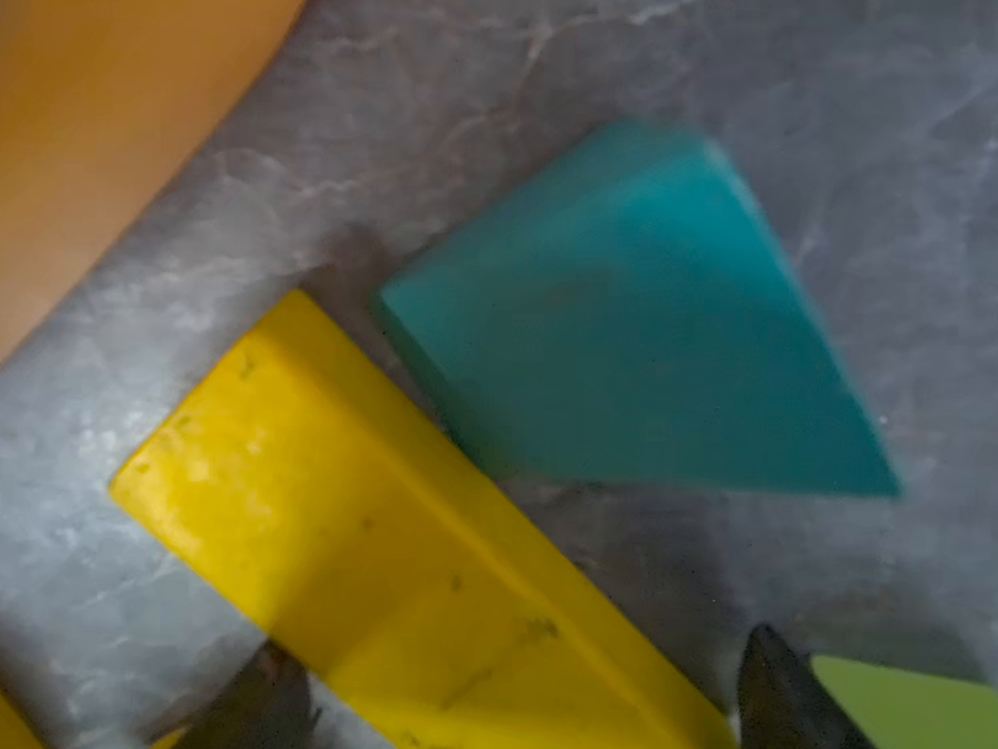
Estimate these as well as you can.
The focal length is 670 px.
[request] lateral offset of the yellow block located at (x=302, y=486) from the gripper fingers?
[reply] left by 26 millimetres
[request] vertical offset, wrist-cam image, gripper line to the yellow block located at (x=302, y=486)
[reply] up by 33 millimetres
